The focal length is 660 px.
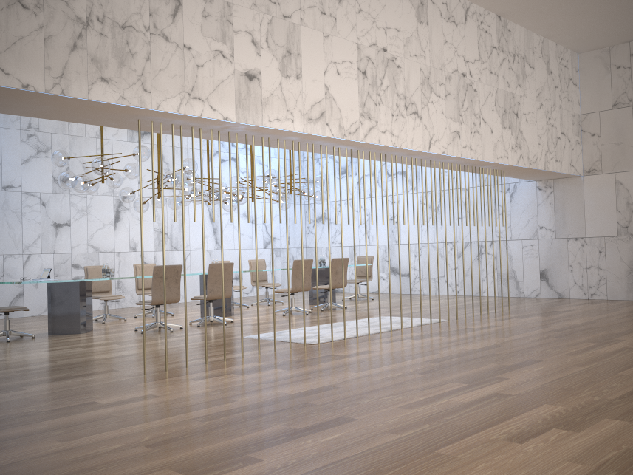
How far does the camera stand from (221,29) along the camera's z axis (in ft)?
22.0

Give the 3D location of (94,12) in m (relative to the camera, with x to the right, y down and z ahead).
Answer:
(-1.94, -1.96, 5.72)

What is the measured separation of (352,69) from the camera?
820cm

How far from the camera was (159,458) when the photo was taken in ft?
12.0

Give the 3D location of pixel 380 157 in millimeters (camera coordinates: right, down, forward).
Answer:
(882, -1096, 8993)

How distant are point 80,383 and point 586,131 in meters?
11.1

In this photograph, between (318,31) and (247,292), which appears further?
(247,292)

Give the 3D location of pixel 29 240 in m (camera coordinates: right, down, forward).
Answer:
(-5.78, 0.06, 13.16)

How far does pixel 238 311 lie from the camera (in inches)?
508

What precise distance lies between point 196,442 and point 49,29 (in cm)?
362

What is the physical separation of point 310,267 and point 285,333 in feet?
10.3

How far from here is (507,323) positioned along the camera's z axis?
9.48 meters

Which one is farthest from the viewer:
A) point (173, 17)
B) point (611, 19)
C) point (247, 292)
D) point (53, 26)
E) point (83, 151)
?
point (247, 292)

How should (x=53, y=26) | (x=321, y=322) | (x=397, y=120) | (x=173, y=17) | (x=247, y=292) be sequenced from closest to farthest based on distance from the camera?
1. (x=53, y=26)
2. (x=173, y=17)
3. (x=397, y=120)
4. (x=321, y=322)
5. (x=247, y=292)

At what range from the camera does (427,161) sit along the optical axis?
10346mm

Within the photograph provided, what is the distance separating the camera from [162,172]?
6464 mm

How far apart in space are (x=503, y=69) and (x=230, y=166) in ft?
19.8

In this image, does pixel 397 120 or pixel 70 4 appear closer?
pixel 70 4

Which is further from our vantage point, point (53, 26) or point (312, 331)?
point (312, 331)

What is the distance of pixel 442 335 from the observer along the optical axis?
27.8ft

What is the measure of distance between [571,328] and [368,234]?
8.77m

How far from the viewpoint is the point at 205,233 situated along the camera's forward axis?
16299 millimetres

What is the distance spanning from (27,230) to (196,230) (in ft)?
13.4
